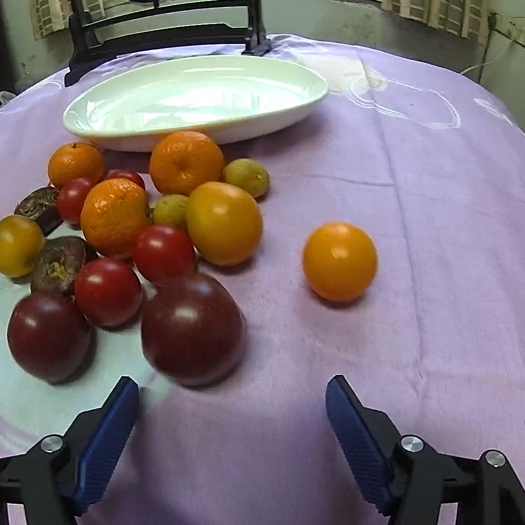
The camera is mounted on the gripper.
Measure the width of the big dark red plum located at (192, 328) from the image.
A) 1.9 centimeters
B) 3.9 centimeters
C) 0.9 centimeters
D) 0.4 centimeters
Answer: B
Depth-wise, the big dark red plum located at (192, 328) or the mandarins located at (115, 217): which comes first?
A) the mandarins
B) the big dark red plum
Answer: B
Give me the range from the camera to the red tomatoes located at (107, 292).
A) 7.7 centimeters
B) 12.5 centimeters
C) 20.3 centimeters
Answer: B
